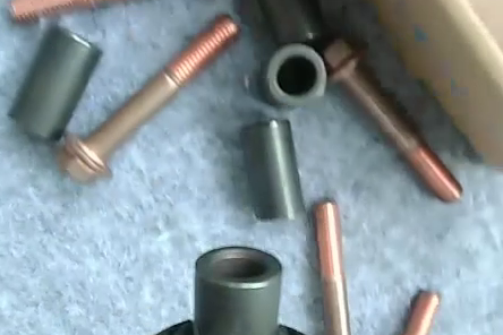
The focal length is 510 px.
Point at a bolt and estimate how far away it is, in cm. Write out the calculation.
Position in the image: (84, 156)
Endpoints: (66, 171), (234, 40)
Apparent span = sqrt((234 - 66)**2 + (171 - 40)**2) = 213 px
Physical span ~ 7.0 cm
Depth = focal length * physical span / apparent span = 510 * 7.0 / 213 = 16.8 cm
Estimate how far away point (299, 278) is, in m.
0.197
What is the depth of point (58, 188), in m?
0.182
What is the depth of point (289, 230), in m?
0.192
